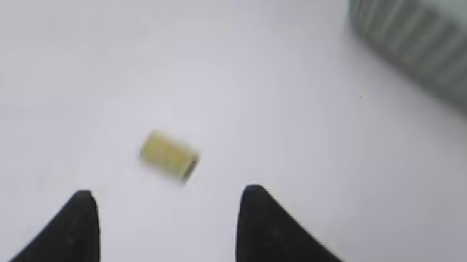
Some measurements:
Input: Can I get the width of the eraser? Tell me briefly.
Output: Measured across, the eraser comes to 0.022 metres.
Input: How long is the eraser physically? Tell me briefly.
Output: A ruler laid along the eraser would read about 0.037 metres.
